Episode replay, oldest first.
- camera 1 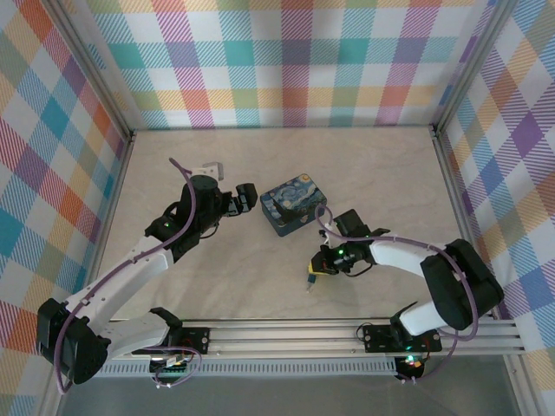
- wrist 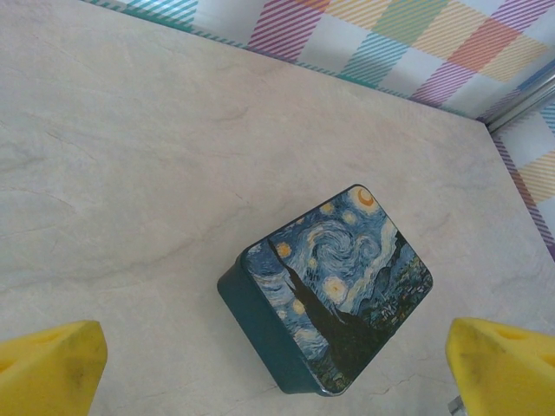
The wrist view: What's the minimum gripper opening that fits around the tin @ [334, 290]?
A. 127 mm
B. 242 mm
A.
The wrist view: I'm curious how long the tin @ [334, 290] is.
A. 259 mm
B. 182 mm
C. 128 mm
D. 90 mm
B.
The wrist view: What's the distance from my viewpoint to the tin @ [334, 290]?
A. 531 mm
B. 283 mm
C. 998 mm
B.
